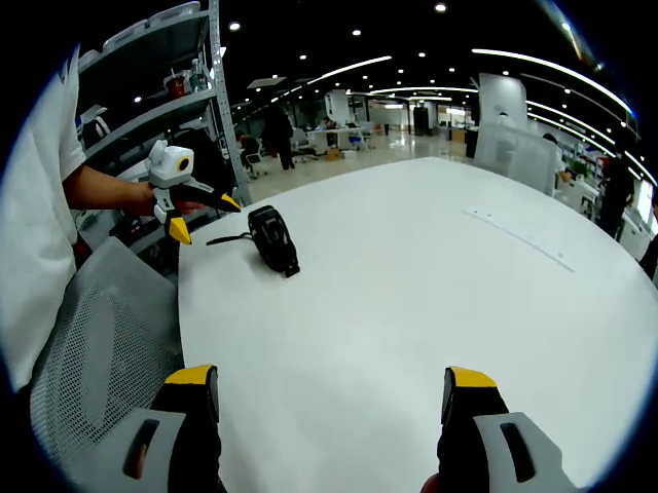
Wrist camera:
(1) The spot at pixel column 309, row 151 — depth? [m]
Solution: 4.62m
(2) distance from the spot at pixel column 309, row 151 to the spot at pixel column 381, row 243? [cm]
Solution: 501cm
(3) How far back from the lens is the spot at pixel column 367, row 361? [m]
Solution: 0.19m
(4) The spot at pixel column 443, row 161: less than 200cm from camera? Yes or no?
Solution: yes
